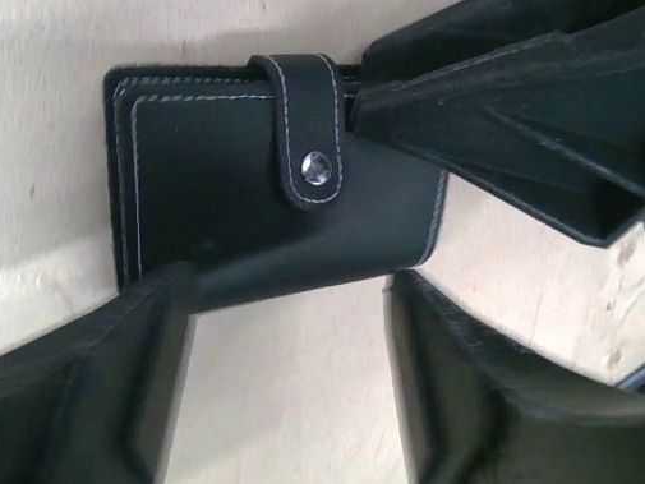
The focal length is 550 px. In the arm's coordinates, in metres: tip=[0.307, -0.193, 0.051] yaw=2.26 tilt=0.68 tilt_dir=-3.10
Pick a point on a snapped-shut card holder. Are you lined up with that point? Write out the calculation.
Snapped-shut card holder: pixel (254, 208)
Where the gripper would land if it went straight down: (262, 246)
Gap right in the image ≈ -0.002 m
Gap up in the image ≈ 0.012 m
Image right, in the arm's axes = (cos(yaw), sin(yaw)) = (cos(2.26), sin(2.26)) = (-0.636, 0.772)
Image up, in the arm's axes = (-sin(yaw), cos(yaw)) = (-0.772, -0.636)
Move = gap right × image right + gap up × image up = -0.002 × (-0.636, 0.772) + 0.012 × (-0.772, -0.636) = (-0.008, -0.009) m
Target = tip + move = (0.307, -0.193) + (-0.008, -0.009) = (0.299, -0.202) m
Length of the move = √((-0.008)² + (-0.009)²) = 0.012 m
Lined up (within 0.02 m)? 0.012 < 0.02, so yes
